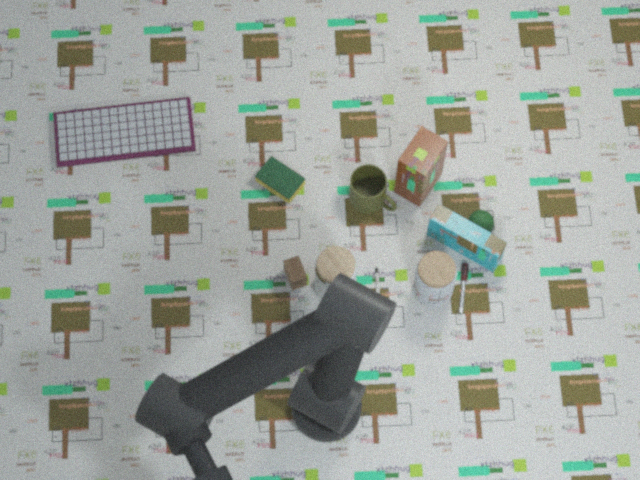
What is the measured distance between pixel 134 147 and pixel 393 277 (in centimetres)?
62.6

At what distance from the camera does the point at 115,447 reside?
281.9 cm

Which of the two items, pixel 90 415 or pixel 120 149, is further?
pixel 120 149

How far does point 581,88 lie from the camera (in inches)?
123.05

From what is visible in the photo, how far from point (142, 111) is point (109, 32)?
22.4 centimetres

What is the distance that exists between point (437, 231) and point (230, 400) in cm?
61.8

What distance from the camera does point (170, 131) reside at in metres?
3.064

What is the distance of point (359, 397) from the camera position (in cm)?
275.0

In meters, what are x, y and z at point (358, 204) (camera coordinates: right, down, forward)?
(0.081, -0.075, 2.981)

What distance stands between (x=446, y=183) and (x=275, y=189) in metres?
0.368

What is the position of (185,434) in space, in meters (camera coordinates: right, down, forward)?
(-0.247, 0.358, 2.600)

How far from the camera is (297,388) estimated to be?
107.02 inches

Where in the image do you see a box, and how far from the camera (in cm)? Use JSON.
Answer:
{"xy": [466, 238], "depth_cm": 289.4}

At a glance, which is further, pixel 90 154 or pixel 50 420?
pixel 90 154

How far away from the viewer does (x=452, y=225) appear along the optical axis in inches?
114.35

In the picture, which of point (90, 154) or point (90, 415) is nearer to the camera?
point (90, 415)

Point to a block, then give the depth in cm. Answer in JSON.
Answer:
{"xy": [295, 273], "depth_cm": 290.5}

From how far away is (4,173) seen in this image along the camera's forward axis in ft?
9.989

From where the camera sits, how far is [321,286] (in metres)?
2.852
